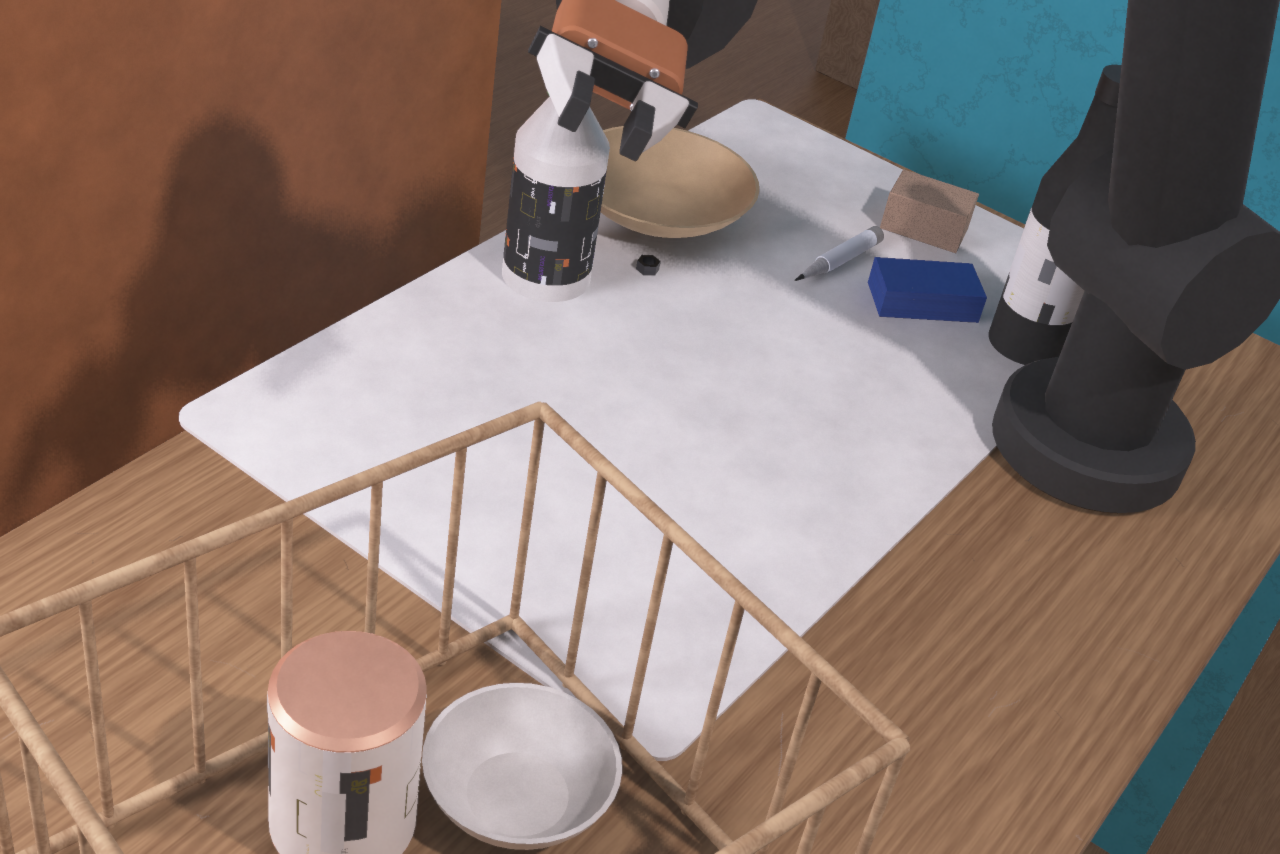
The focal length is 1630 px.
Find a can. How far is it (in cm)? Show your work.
Pixel: (345, 745)
Endpoints: (268, 742), (421, 742)
Apparent size = 421 − 268 = 153 px
Real size ≈ 7.1 cm
Distance = focal length × real size ÷ apparent size = 1630 × 7.1 ÷ 153 = 75.6 cm
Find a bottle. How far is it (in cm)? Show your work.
Pixel: (554, 206)
Endpoints: (510, 194), (600, 207)
Apparent size = √((600 − 510)² + (207 − 194)²) = 91 px
Real size ≈ 6.5 cm
Distance = focal length × real size ÷ apparent size = 1630 × 6.5 ÷ 91 = 116.4 cm
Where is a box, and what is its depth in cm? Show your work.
Pixel: (929, 211)
Endpoints: (888, 197), (968, 224)
Apparent size = √((968 − 888)² + (224 − 197)²) = 84 px
Real size ≈ 6.9 cm
Distance = focal length × real size ÷ apparent size = 1630 × 6.9 ÷ 84 = 133.9 cm
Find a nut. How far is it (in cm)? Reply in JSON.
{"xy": [648, 265], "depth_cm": 125.2}
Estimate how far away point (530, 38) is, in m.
3.444
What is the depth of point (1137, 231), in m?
1.006
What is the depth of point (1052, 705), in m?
0.974
